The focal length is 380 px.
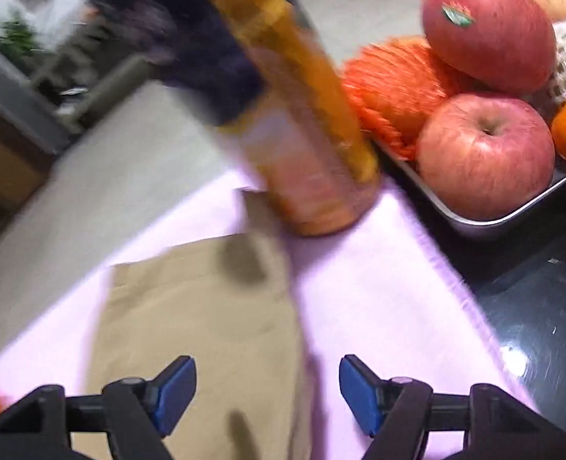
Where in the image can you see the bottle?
[309, 124]

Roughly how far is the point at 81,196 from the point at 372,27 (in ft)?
4.494

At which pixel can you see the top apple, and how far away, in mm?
(487, 30), 166 mm

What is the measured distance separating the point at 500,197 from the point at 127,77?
225.1cm

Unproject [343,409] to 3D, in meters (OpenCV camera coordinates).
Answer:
(0.035, 0.101, 0.197)

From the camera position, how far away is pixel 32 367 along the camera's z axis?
365 millimetres

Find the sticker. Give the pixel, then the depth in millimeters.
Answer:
(457, 15), 173 millimeters

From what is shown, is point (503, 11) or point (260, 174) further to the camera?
point (260, 174)

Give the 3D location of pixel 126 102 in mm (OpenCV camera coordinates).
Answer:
(-845, -719, 1892)

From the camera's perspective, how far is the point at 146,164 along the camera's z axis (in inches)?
53.31

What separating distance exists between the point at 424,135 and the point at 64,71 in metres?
2.212

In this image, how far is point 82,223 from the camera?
4.541ft

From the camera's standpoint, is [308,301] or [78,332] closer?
[308,301]

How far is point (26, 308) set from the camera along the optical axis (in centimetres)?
130.8

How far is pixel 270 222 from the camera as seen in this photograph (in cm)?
26.7

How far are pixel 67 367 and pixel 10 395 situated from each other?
144 mm

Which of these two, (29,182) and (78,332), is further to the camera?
(29,182)

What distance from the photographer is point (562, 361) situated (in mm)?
155

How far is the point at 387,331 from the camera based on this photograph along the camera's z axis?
0.213 meters

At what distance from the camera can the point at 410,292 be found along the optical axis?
0.220 meters
